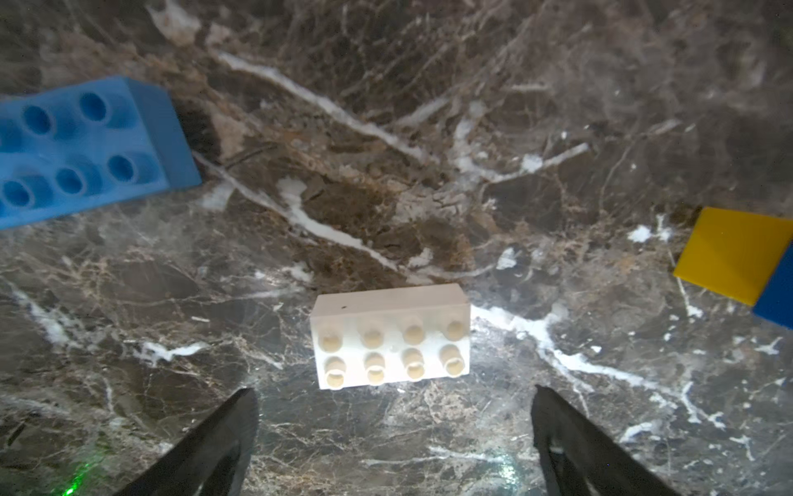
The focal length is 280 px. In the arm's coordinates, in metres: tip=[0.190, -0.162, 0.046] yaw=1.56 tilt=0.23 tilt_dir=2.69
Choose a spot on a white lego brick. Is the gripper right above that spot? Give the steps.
White lego brick: at (384, 335)
Going straight down, the gripper lands at: (389, 366)
Offset right in the picture ≈ -0.002 m
Offset up in the picture ≈ 0.014 m
Picture right, in the arm's axes = (cos(yaw), sin(yaw)) = (cos(1.56), sin(1.56)) = (0.011, 1.000)
Picture up, in the arm's axes = (-sin(yaw), cos(yaw)) = (-1.000, 0.011)
Move = offset right × picture right + offset up × picture up = -0.002 × (0.011, 1.000) + 0.014 × (-1.000, 0.011) = (-0.014, -0.002) m
New position = tip + move = (0.190, -0.162) + (-0.014, -0.002) = (0.176, -0.164) m
Distance to move = √((-0.014)² + (-0.002)²) = 0.014 m
Lined up (within 0.02 m)? 0.014 < 0.02, so yes
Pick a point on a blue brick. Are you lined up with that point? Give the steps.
Blue brick: at (95, 147)
Going straight down, the gripper lands at: (389, 366)
Offset right in the picture ≈ -0.090 m
Offset up in the picture ≈ 0.080 m
Picture right, in the arm's axes = (cos(yaw), sin(yaw)) = (cos(1.56), sin(1.56)) = (0.011, 1.000)
Picture up, in the arm's axes = (-sin(yaw), cos(yaw)) = (-1.000, 0.011)
Move = offset right × picture right + offset up × picture up = -0.090 × (0.011, 1.000) + 0.080 × (-1.000, 0.011) = (-0.081, -0.089) m
New position = tip + move = (0.190, -0.162) + (-0.081, -0.089) = (0.109, -0.251) m
Distance to move = √((-0.081)² + (-0.089)²) = 0.120 m
Lined up (within 0.02 m)? 0.120 ≥ 0.02, so no
